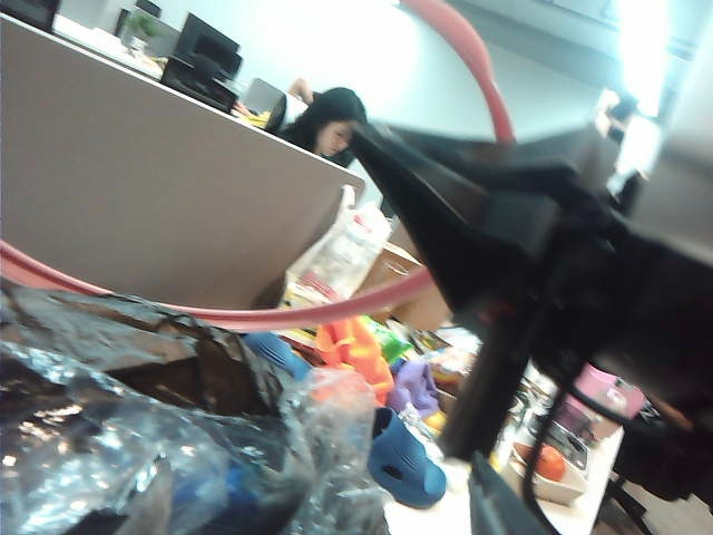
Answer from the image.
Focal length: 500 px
farther-by pixel (x=642, y=518) vs pixel (x=108, y=234): 2.26 metres
measured depth of pixel (x=417, y=392): 0.96 metres
pixel (x=330, y=202) or pixel (x=158, y=42) in front: pixel (x=330, y=202)
pixel (x=438, y=324) depth from viewpoint: 1.40 metres
true distance pixel (x=330, y=202) to pixel (x=108, y=234): 0.41 metres
pixel (x=438, y=324) to pixel (x=158, y=42) dist: 3.54 metres
pixel (x=259, y=225) camera distance: 0.83 metres
